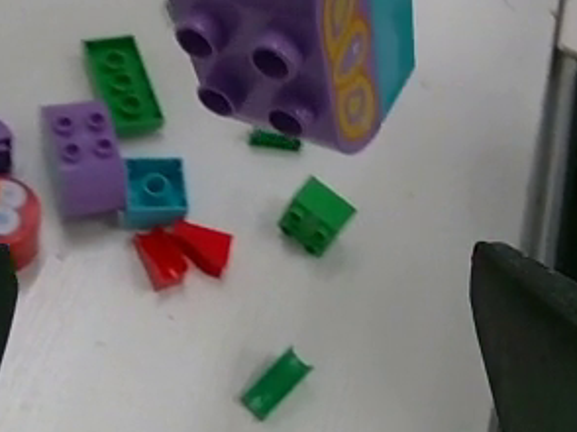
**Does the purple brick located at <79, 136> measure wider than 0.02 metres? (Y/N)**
Y

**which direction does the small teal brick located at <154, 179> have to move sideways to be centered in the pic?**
Right

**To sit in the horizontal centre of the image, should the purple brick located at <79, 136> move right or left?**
Right

